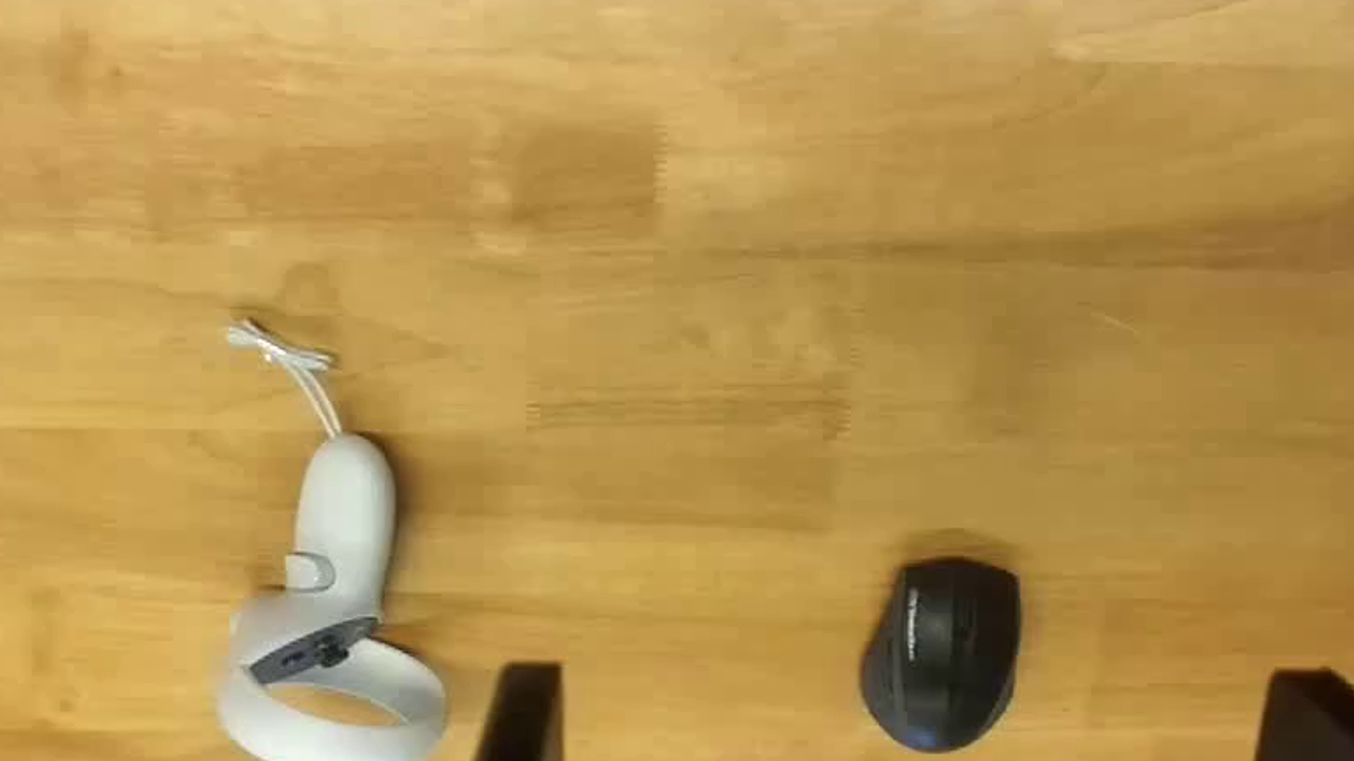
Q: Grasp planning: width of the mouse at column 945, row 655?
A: 0.067 meters
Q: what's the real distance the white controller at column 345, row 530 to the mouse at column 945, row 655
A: 0.263 meters
